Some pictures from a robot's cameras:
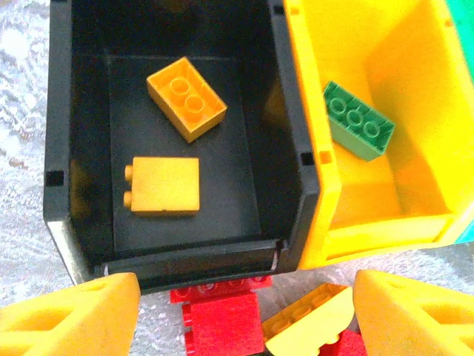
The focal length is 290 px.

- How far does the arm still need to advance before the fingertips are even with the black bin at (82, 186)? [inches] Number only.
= 1.9
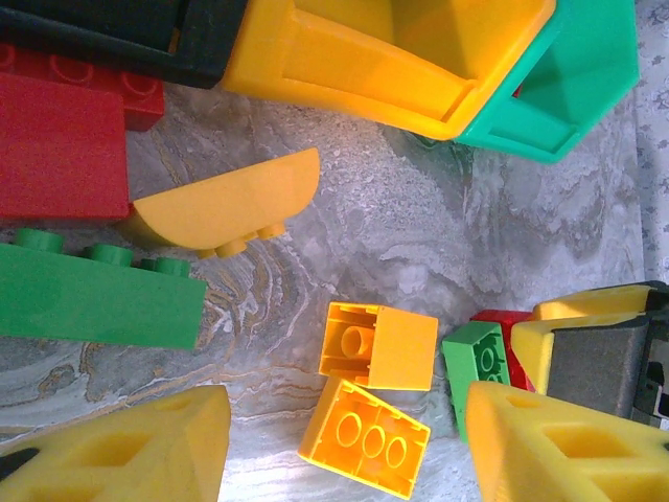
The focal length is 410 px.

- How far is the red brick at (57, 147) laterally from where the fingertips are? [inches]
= left 2.6
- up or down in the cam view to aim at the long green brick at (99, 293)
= up
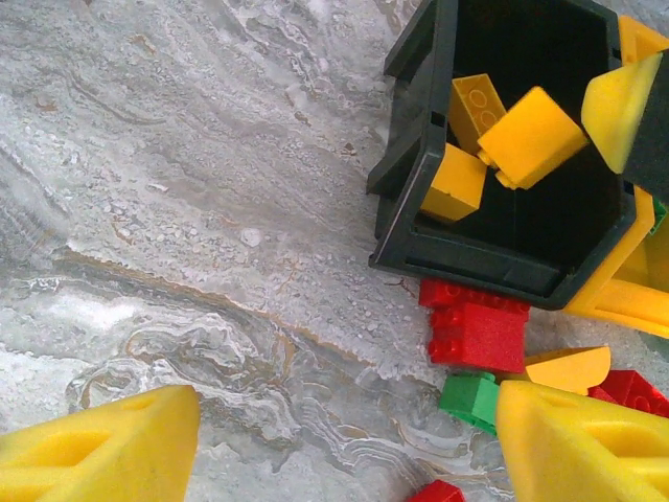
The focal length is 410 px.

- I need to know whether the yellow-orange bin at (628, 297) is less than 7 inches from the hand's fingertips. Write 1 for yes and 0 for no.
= 0
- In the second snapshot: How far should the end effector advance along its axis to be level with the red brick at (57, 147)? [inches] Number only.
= 1.0
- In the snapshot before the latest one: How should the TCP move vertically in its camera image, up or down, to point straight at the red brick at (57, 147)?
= up
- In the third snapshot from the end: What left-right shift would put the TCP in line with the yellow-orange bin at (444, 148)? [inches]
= right 5.4
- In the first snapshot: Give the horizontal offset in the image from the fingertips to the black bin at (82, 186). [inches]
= left 2.9
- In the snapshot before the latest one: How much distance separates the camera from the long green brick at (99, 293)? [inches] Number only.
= 3.9
